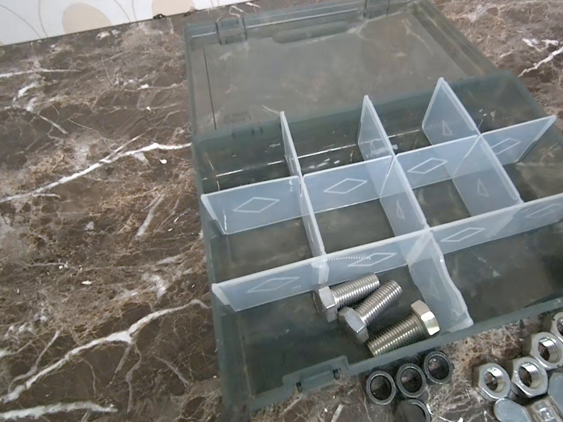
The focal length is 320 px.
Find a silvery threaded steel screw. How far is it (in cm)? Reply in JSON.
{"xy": [331, 296], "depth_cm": 22.8}
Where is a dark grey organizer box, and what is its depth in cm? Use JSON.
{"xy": [436, 187], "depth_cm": 30.0}
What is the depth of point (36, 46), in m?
0.381
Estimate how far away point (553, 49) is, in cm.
39.0
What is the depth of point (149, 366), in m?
0.232
